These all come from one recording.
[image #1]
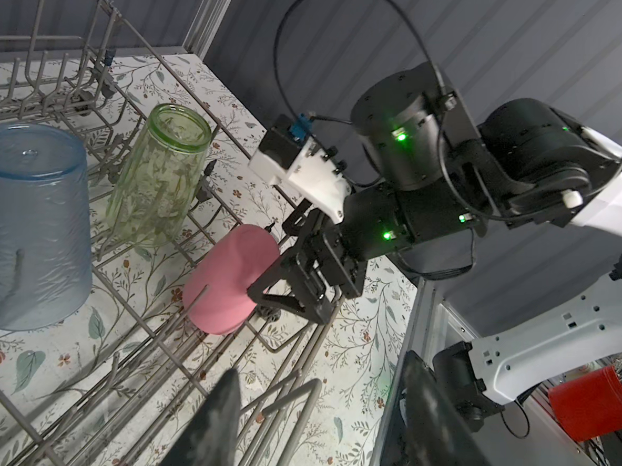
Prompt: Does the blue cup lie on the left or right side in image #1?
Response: Left

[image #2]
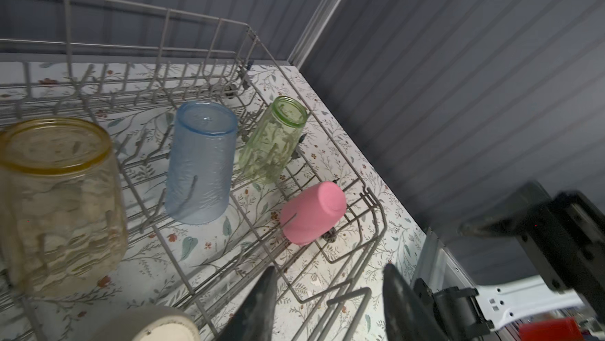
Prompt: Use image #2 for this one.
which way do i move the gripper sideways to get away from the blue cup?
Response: Right

